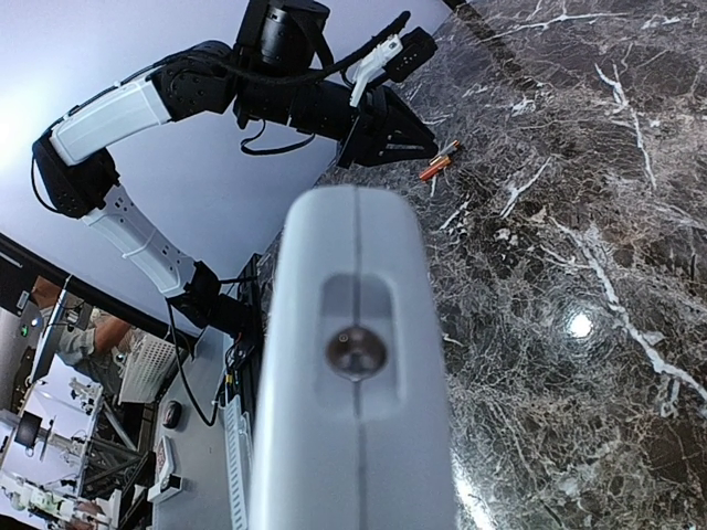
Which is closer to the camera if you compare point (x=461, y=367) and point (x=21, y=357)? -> point (x=461, y=367)
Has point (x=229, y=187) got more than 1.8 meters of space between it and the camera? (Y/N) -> N
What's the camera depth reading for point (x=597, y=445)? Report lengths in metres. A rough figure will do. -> 0.16
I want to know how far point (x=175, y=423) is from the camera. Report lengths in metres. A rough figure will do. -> 0.72
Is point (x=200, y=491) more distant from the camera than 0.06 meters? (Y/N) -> Y
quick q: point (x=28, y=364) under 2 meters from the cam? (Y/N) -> N
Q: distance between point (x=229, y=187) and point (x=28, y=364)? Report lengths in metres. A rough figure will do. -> 6.29
